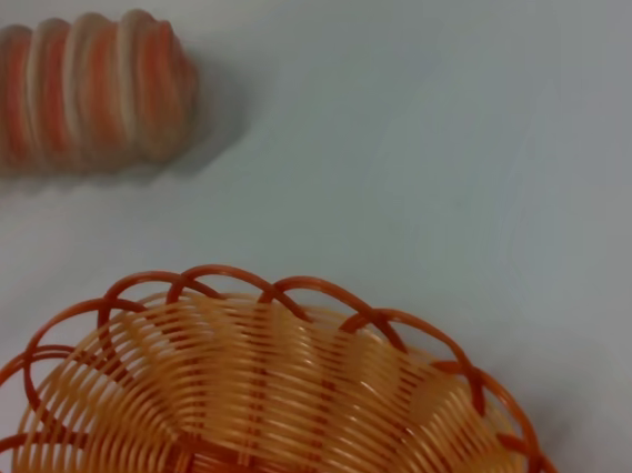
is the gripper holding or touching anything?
i can't see the gripper in this photo, so i can't tell.
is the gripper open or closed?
can't tell, it's not in view
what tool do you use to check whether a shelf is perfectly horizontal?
a spirit level
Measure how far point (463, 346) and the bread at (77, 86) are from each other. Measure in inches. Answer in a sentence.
The estimated distance from the bread at (77, 86) to point (463, 346) is 6.8 inches.
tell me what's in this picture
a woven basket with a looped reddish-brown rim and part of an orange and tan ridged object that looks like bread, both on a plain pale surface.
